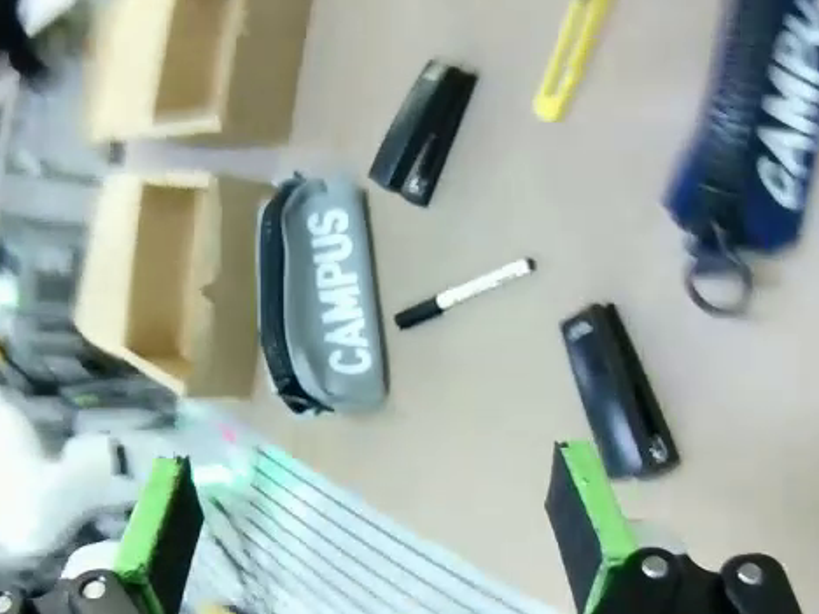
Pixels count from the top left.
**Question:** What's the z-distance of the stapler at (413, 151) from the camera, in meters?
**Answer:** Roughly 0.494 meters from the viewpoint.

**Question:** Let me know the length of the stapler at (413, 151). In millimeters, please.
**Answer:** It's 111 millimeters long.

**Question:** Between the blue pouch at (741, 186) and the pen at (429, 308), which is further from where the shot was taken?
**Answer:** That would be the pen.

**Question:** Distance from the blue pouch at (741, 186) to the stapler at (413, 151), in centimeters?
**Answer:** Somewhere around 26.0 centimeters.

